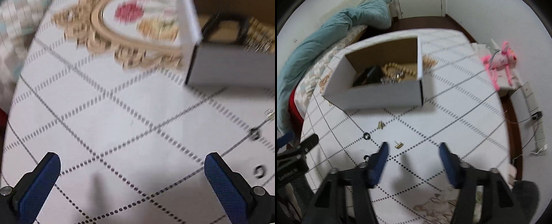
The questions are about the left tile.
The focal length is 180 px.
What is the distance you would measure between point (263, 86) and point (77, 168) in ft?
0.741

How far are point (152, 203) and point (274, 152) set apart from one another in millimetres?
142

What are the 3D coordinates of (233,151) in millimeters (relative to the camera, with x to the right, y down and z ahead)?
(96, 41, 155)

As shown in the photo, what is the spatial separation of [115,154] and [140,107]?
0.178 feet

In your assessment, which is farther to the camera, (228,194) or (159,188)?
(159,188)

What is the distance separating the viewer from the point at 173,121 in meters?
0.172

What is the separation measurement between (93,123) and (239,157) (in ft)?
0.512

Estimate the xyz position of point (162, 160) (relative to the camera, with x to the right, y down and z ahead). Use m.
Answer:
(0.024, 0.046, 0.162)

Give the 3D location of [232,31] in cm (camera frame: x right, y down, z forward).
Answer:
(13.1, -10.7, 19.6)

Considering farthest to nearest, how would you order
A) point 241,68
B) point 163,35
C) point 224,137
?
1. point 163,35
2. point 224,137
3. point 241,68

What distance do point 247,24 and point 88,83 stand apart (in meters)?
0.205

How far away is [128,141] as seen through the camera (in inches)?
6.72

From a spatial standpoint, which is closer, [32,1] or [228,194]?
[228,194]

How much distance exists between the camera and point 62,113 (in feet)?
0.615

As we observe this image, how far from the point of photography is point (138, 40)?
8.15 inches

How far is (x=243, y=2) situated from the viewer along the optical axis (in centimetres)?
17.4

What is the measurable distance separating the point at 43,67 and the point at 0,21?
17.3 centimetres

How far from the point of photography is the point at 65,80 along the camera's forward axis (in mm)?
201

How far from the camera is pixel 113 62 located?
0.201m

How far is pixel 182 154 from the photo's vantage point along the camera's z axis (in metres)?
0.161

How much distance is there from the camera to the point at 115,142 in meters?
0.172

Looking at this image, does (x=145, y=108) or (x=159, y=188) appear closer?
(x=159, y=188)

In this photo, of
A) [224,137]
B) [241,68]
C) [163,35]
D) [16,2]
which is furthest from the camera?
[16,2]
